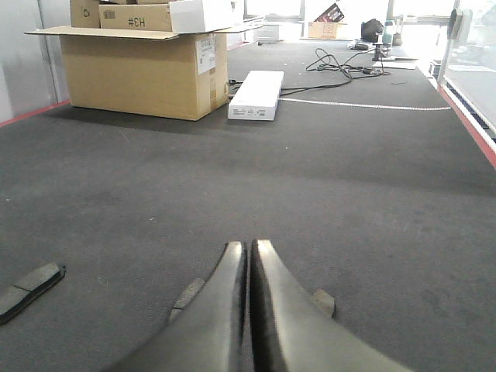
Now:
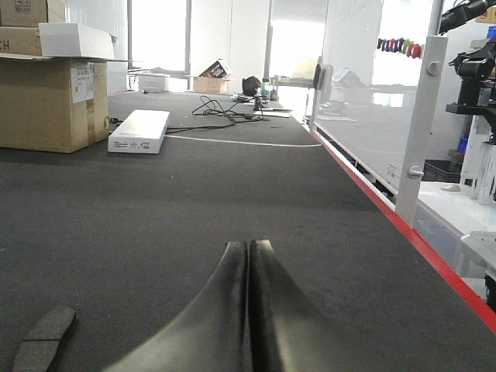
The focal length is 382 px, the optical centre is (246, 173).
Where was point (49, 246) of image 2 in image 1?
[185, 218]
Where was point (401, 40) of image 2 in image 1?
out of view
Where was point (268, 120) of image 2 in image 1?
[389, 74]
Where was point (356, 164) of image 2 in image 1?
[491, 134]
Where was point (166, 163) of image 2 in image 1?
[280, 132]
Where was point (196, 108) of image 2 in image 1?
[311, 63]
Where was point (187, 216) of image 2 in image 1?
[301, 194]
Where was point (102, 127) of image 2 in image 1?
[223, 93]
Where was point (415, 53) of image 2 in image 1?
out of view
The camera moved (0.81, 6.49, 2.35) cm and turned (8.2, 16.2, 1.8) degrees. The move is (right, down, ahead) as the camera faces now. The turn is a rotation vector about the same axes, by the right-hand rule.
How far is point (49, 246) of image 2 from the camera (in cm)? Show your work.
In image 1: (185, 218)
Lens distortion: small
With the camera's turn undone = (185, 218) rotated by (-8.2, -16.2, -1.8) degrees = (64, 286)
Disparity in y = 286 - 246 = 40 px
Pixels from centre = 286 - 173 = 113 px
Depth = (focal length · move down - pixels from centre · move ahead) / disparity = (382 · 6.49 - 113 · 2.35) / 40 = (2479.18 - 265.55) / 40 = 2213.63 / 40 = 55.3 cm
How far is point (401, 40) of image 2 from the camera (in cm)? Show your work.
In image 1: out of view, so can't triangulate
Depth ≈ 86.5 cm
